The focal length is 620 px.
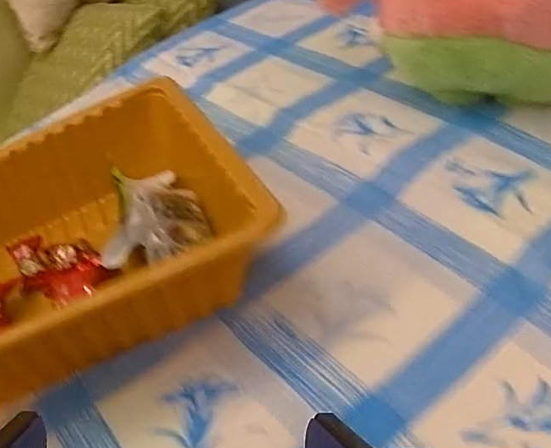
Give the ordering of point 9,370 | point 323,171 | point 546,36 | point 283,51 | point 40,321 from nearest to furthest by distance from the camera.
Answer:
1. point 40,321
2. point 9,370
3. point 546,36
4. point 323,171
5. point 283,51

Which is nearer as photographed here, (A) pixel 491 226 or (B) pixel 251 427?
(B) pixel 251 427

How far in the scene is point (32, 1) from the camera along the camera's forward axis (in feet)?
3.680

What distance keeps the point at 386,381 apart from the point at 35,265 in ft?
0.798

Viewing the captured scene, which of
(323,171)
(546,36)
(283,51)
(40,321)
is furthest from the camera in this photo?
(283,51)

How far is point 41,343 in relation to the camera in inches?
12.14

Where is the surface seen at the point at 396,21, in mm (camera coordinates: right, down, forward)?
(89, -144, 431)

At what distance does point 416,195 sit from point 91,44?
0.835 m

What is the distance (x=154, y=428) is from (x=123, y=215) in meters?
0.157

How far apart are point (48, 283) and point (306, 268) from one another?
16.1cm

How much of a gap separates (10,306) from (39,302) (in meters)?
0.022

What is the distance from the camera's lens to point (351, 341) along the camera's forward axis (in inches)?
12.87

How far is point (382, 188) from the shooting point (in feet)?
1.358

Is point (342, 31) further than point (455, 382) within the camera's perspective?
Yes

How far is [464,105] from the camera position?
467 mm

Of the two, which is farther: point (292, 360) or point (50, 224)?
point (50, 224)

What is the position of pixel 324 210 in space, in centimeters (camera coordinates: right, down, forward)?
(3.2, -0.9, 41.1)

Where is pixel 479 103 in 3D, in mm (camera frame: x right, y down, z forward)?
(158, -93, 465)

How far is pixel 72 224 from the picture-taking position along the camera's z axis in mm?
459

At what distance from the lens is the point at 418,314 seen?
1.085ft

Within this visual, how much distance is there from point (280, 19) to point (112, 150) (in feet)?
0.961

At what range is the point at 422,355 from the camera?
310 mm

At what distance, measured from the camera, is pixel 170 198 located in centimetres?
39.9
